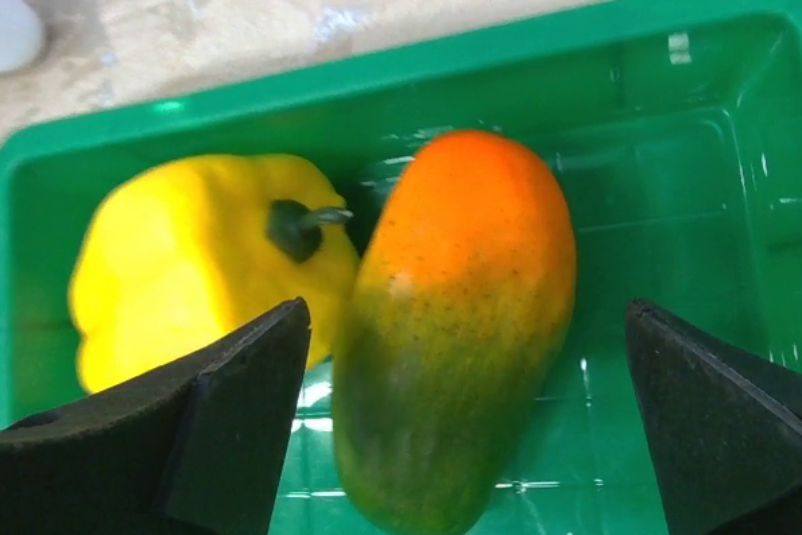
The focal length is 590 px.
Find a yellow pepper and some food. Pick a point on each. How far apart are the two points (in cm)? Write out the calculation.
Yellow pepper: at (214, 239), depth ≈ 15.4 cm
Food: at (449, 340), depth ≈ 14.2 cm
Difference in the image plane ≈ 6.7 cm
Depth difference = 15.4 - 14.2 = 1.2 cm
Straight-line distance = √(difference in the image plane² + depth difference²) = √(6.7² + 1.2²) = 6.8 cm
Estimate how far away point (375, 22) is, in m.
0.224
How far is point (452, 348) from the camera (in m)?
0.143
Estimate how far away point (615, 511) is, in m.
0.183
